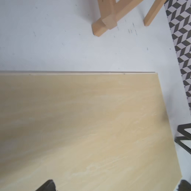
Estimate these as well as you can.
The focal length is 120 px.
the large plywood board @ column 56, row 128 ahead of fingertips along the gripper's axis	8.1 centimeters.
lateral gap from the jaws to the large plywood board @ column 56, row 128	Left 6.9 centimeters.
